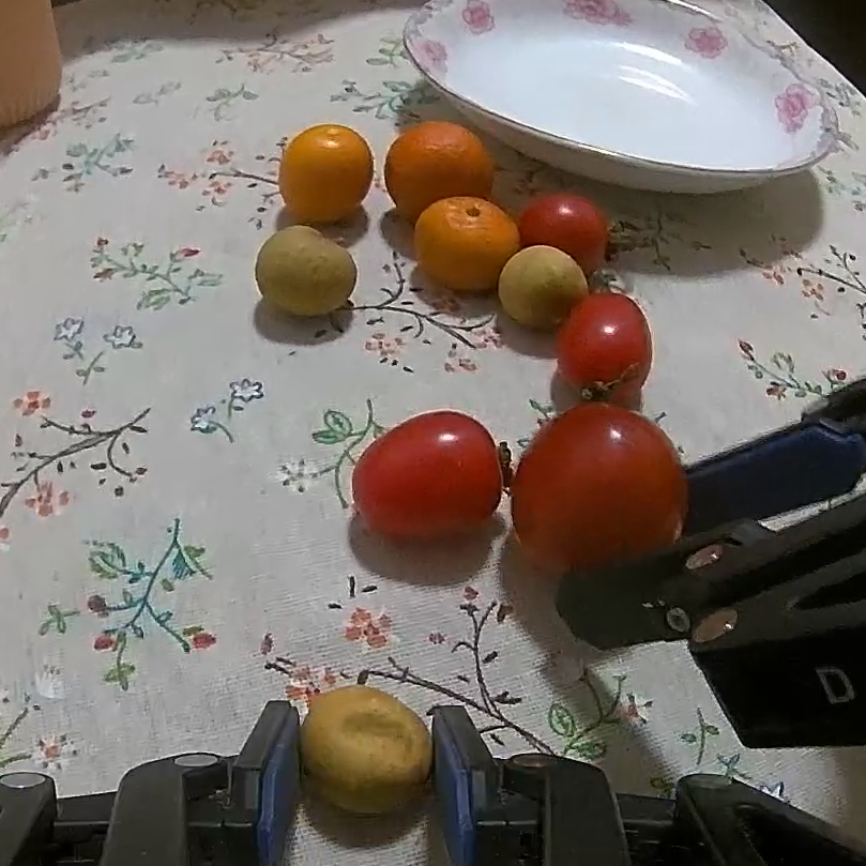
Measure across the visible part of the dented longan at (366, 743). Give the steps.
Real span ~ 2.5 cm
Opposite edges: (366, 685), (366, 816)
Apparent span = 816 - 685 = 131 px
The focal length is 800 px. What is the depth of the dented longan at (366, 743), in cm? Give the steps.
Depth = focal length * real span / apparent span = 800 * 2.5 / 131 = 15.3 cm
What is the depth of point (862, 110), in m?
0.325
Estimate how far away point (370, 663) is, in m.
0.179
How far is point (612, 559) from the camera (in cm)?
16.3
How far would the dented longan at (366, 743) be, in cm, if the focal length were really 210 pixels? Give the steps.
Depth = focal length * real span / apparent span = 210 * 2.5 / 131 = 4.0 cm
